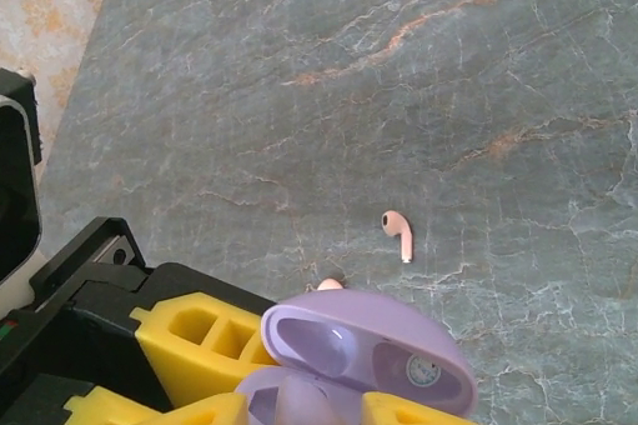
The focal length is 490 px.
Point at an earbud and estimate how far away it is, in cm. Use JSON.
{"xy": [393, 223], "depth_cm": 29.4}
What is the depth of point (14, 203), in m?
0.101
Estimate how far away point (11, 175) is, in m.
0.096
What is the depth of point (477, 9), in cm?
30.5
